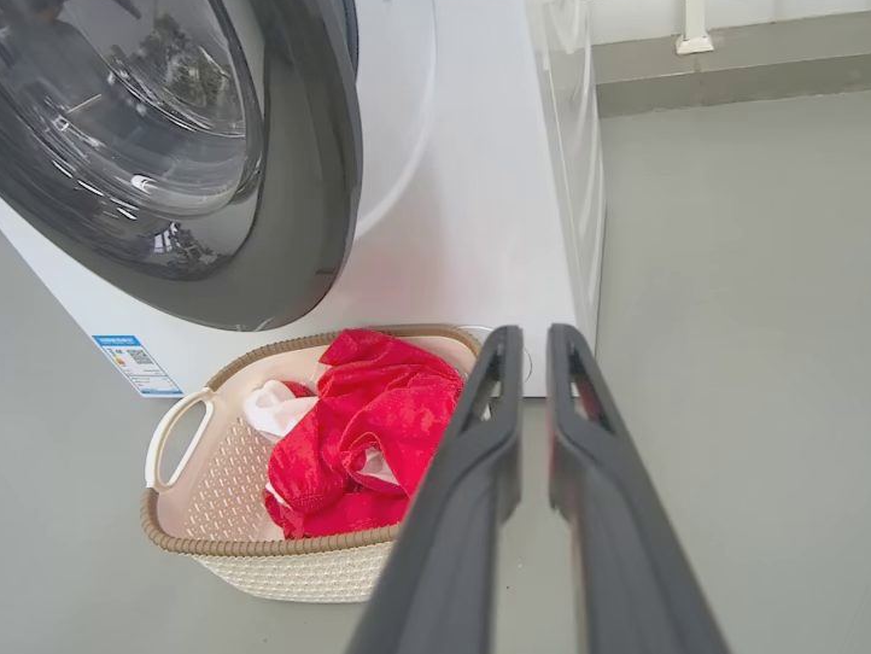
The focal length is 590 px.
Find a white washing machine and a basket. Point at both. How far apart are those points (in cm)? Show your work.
White washing machine: at (186, 176), depth ≈ 53.5 cm
Basket: at (208, 523), depth ≈ 52.7 cm
Difference in the image plane ≈ 31.3 cm
Depth difference = 53.5 - 52.7 = 0.8 cm
Straight-line distance = sqrt(difference in the image plane^2 + depth difference^2) = sqrt(31.3^2 + 0.8^2) = 31.3 cm
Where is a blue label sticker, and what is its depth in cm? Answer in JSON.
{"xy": [122, 348], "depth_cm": 72.9}
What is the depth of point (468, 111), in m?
0.45
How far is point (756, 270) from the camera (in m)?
0.73
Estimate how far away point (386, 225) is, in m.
0.54
